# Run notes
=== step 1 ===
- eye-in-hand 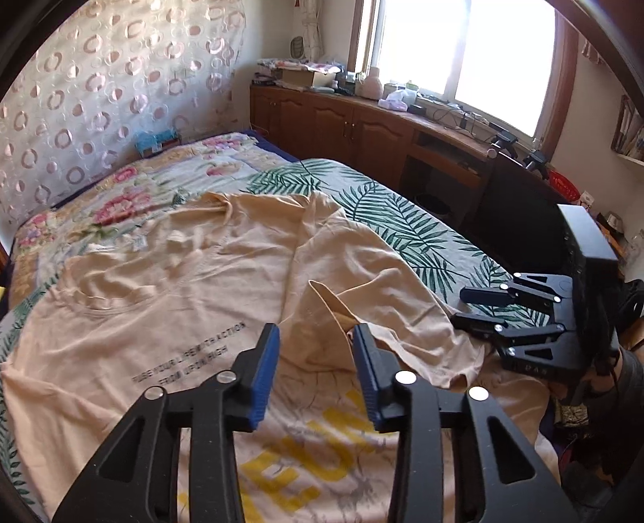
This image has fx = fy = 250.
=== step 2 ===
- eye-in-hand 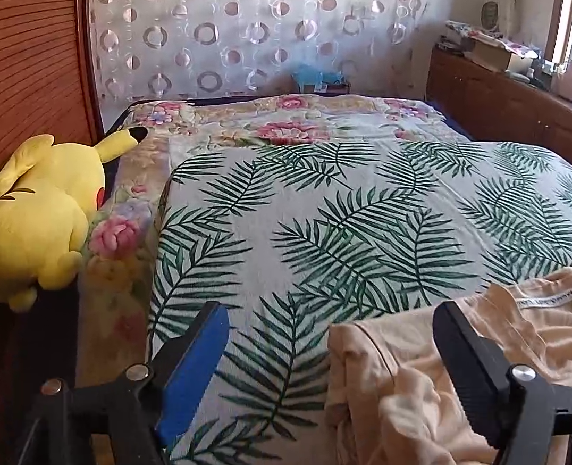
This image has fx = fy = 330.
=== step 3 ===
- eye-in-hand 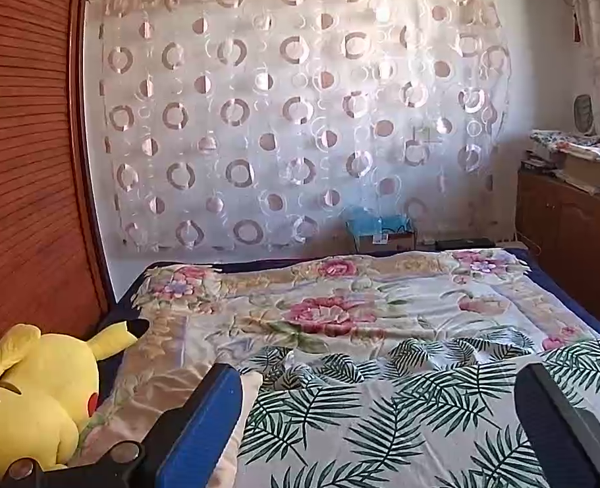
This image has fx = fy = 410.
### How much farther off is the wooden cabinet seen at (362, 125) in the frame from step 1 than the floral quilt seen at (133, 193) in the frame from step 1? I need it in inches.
16.4

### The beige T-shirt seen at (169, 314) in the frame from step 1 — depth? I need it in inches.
7.1

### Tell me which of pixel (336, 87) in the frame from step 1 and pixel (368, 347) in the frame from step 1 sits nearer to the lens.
pixel (368, 347) in the frame from step 1

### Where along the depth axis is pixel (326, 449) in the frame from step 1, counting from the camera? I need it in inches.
5.0

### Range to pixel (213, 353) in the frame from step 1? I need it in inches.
6.6

